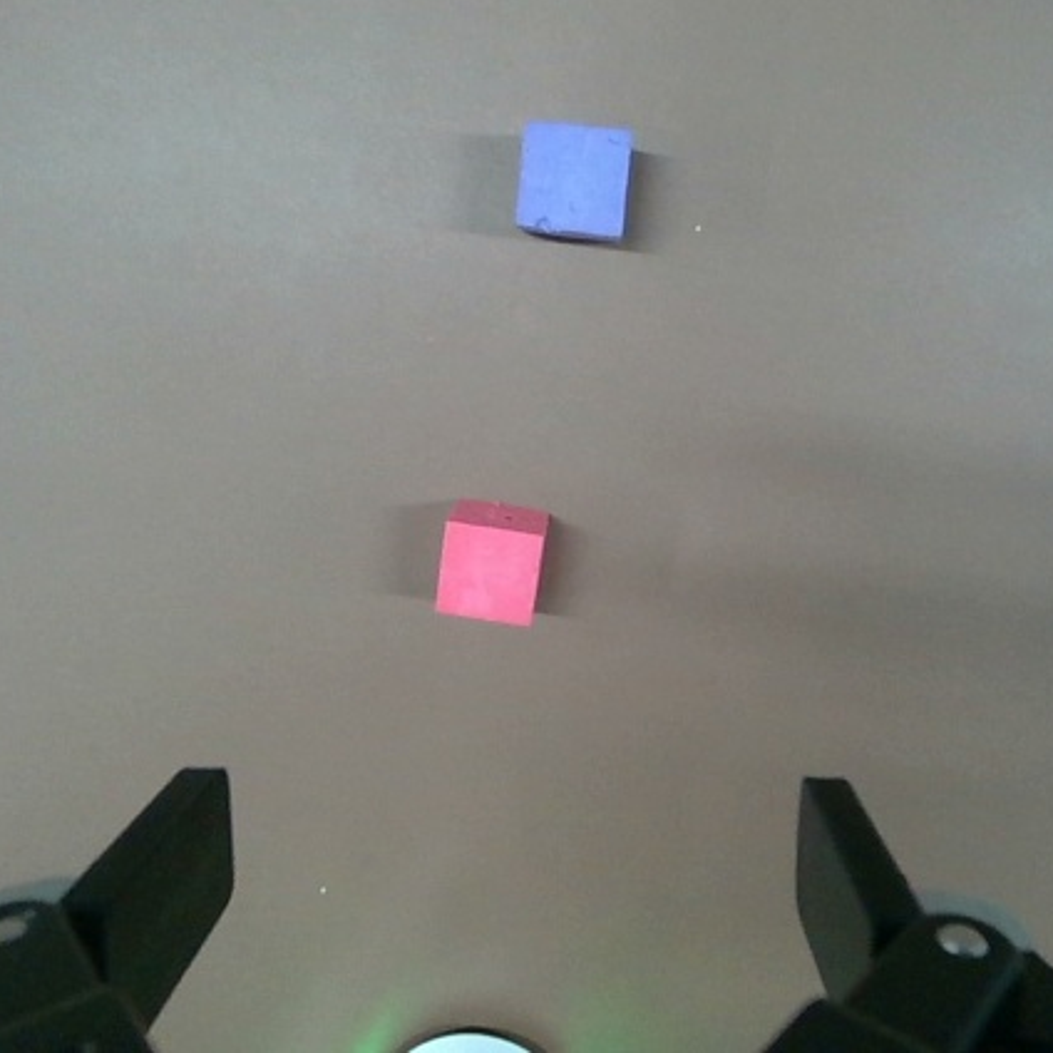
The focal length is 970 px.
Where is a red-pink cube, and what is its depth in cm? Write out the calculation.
Position in the image: (495, 542)
Endpoints: (482, 620), (500, 504)
Size in pixels = √((500 - 482)² + (620 - 504)²) = 117 px
Real size ≈ 7.4 cm
Depth = focal length · real size / size in pixels = 970 · 7.4 / 117 = 61.4 cm
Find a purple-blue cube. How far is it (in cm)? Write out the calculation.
Position in the image: (572, 165)
Endpoints: (568, 238), (580, 124)
Size in pixels = √((580 - 568)² + (238 - 124)²) = 115 px
Real size ≈ 6.3 cm
Depth = focal length · real size / size in pixels = 970 · 6.3 / 115 = 53.1 cm
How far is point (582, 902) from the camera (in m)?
0.69
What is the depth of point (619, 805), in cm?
67.5
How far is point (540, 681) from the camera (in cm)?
65.9
